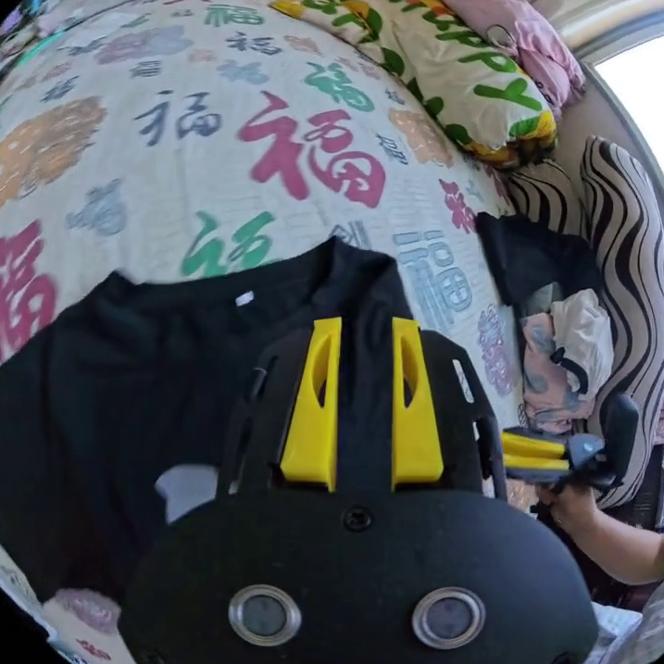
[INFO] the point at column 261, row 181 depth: 270 mm.
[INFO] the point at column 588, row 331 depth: 358 mm.
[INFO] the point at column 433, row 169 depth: 449 mm.
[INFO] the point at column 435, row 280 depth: 367 mm.
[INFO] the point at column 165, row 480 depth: 181 mm.
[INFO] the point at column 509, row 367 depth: 436 mm.
